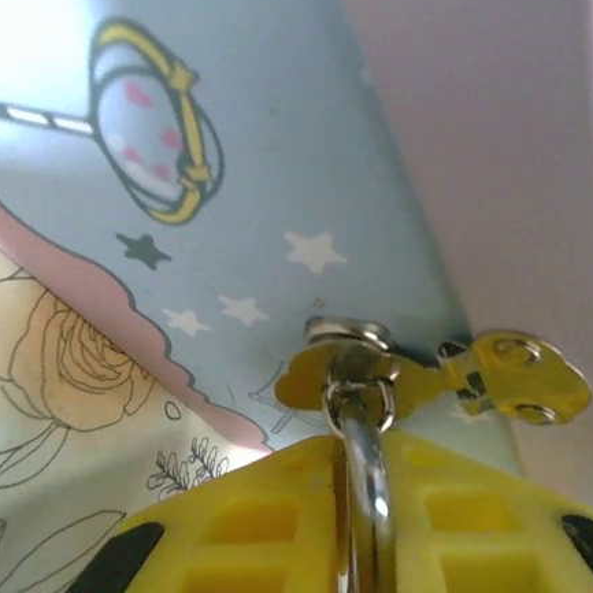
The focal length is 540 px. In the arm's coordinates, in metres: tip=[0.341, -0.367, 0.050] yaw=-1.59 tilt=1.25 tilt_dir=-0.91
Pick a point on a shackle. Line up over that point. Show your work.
Shackle: at (359, 418)
Going straight down, the gripper lands at: (221, 451)
Offset right in the picture ~ -0.019 m (measured in the arm's xy plane; from this camera angle, the point appears right of the landing spot)
Offset up in the picture ~ 0.010 m
Picture right, in the arm's axes = (cos(yaw), sin(yaw)) = (cos(-1.59), sin(-1.59)) = (-0.019, -1.000)
Picture up, in the arm's axes = (-sin(yaw), cos(yaw)) = (1.000, -0.019)
Move = offset right * picture right + offset up * picture up = -0.019 * (-0.019, -1.000) + 0.010 * (1.000, -0.019) = (0.010, 0.019) m
Goal = tip + move = (0.341, -0.367) + (0.010, 0.019) = (0.351, -0.348) m
Length of the move = sqrt(0.010**2 + 0.019**2) = 0.021 m
Lined up already (within 0.02 m)? 0.021 >= 0.02, so no
